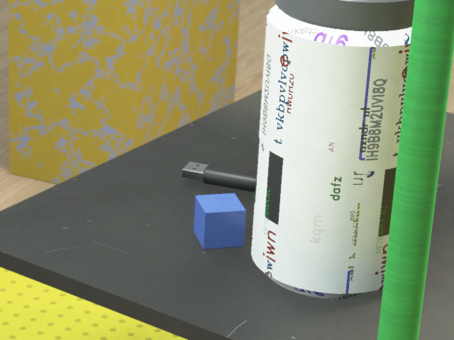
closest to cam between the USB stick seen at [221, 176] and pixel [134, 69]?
USB stick seen at [221, 176]
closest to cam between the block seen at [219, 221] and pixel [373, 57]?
pixel [373, 57]
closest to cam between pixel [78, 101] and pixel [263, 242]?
pixel [263, 242]
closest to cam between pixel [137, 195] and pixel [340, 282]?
pixel [340, 282]
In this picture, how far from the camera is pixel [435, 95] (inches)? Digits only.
18.9
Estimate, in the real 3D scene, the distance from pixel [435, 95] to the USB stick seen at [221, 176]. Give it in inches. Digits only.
9.9
